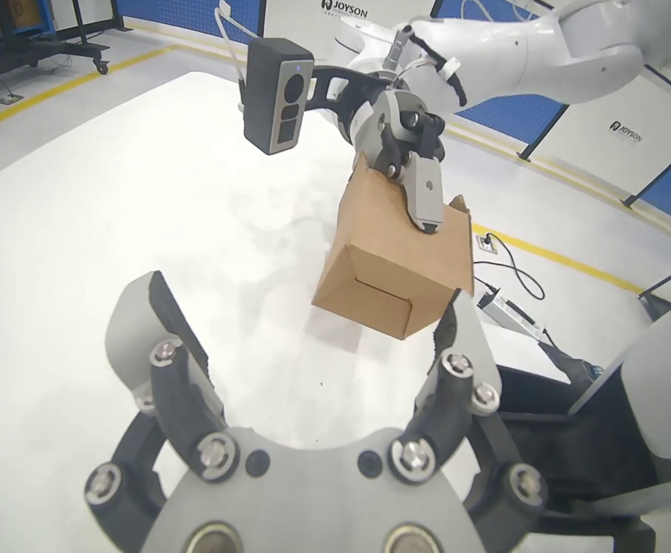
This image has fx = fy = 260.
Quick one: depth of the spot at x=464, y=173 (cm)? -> About 222.8 cm.
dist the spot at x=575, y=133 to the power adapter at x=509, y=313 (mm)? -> About 2877 mm.
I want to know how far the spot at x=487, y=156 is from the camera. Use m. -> About 2.667 m.
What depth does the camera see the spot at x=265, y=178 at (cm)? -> About 38.2 cm.
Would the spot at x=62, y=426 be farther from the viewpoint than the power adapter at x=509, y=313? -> No.
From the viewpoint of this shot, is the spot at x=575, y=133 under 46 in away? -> No.
